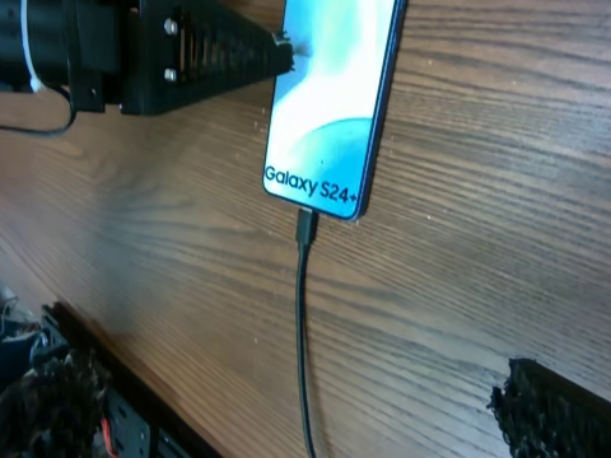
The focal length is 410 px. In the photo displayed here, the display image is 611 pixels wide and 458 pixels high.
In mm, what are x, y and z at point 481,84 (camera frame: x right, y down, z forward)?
(82, -67, 190)

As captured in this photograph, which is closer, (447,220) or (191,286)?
(447,220)

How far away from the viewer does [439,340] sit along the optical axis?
21.8 centimetres

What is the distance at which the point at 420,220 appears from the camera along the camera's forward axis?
0.709ft

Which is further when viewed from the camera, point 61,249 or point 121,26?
point 61,249

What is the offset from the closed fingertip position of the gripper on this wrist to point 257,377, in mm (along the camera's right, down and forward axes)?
(-36, 76, 213)

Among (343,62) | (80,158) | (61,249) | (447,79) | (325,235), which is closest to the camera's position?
(447,79)

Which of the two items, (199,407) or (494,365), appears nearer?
(494,365)

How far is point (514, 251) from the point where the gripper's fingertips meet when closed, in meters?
0.138

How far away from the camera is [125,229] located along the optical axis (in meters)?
0.397

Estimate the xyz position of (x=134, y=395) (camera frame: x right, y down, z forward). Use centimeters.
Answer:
(-16.3, 15.8, 39.2)

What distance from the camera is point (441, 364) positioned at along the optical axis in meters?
0.219

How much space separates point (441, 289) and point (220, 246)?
0.555ft

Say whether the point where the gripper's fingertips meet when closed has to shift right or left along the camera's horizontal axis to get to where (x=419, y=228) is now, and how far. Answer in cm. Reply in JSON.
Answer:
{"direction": "right", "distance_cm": 6.0}

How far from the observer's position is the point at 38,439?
74mm

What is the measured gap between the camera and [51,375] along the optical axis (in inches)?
3.08

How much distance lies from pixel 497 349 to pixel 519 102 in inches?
4.60

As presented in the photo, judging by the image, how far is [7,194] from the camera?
0.582 meters

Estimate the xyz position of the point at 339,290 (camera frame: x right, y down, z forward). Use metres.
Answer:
(0.021, 0.038, 0.254)

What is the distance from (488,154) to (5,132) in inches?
24.39

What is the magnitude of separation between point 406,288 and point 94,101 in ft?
0.590

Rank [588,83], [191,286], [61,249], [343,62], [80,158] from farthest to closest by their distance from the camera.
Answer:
[61,249]
[80,158]
[191,286]
[343,62]
[588,83]

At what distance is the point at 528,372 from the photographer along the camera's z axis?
0.087 m

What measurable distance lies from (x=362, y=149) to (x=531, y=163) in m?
0.082

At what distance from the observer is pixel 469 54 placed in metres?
0.192

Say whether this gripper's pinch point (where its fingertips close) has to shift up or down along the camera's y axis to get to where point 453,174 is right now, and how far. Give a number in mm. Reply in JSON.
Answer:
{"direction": "up", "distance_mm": 61}

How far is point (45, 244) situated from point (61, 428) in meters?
0.524
